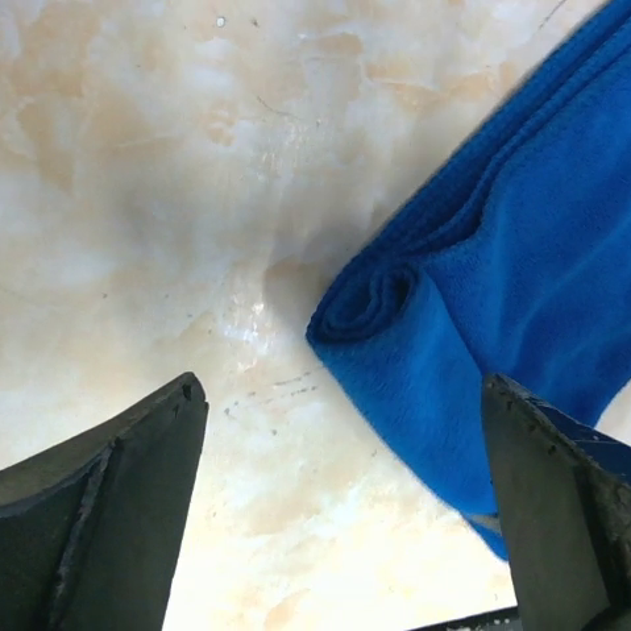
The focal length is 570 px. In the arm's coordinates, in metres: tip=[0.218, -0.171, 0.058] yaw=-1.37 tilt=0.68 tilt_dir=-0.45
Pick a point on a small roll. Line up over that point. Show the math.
Small roll: pixel (373, 304)
Spot straight below the gripper: (276, 327)
Error right in the picture ~ 0.028 m
Error up in the picture ~ 0.009 m
Picture right, in the arm's axes = (cos(yaw), sin(yaw)) = (cos(-1.37), sin(-1.37)) = (0.199, -0.980)
Picture up, in the arm's axes = (-sin(yaw), cos(yaw)) = (0.980, 0.199)
Move = error right * picture right + error up * picture up = 0.028 * (0.199, -0.980) + 0.009 * (0.980, 0.199) = (0.014, -0.026) m
Goal = tip + move = (0.218, -0.171) + (0.014, -0.026) = (0.232, -0.197) m
Distance to move = sqrt(0.014**2 + (-0.026)**2) = 0.030 m
Lined up before moving (within 0.02 m)? 0.030 >= 0.02, so no
